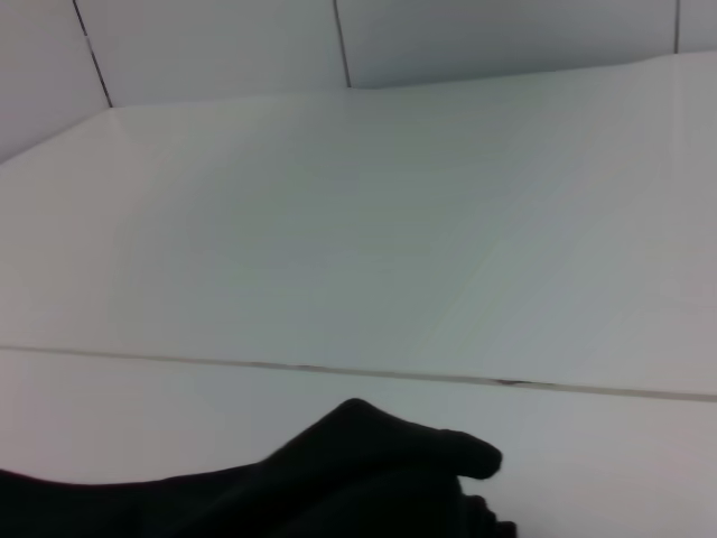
| 3D distance between the spot at column 133, row 303 and the spot at column 19, row 83 (centimeters) | 61.0 |
| the spot at column 54, row 387 depth from viewpoint (centimeters) | 41.0 |
| the spot at column 617, row 495 distance from lens (centimeters) | 26.8 |
| estimated depth of the spot at column 328, row 149 (centimeters) | 72.2 |
